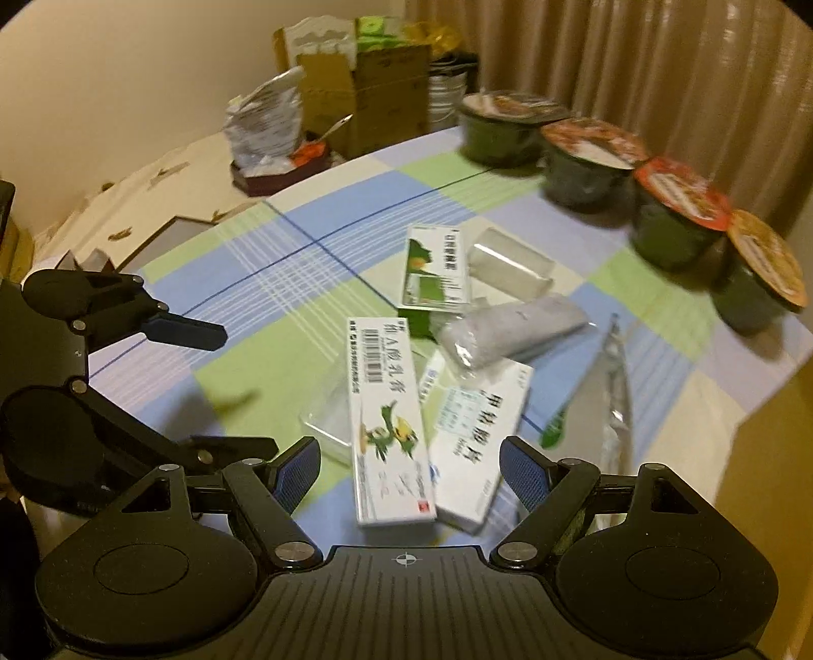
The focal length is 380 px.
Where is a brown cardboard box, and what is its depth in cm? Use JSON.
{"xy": [385, 95], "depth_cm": 100.7}
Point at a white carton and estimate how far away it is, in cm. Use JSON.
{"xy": [391, 459], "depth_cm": 18.6}
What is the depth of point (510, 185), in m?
0.46
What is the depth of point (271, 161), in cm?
94.1
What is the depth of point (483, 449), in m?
0.22
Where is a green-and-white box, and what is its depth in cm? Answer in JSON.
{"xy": [436, 269], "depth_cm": 31.1}
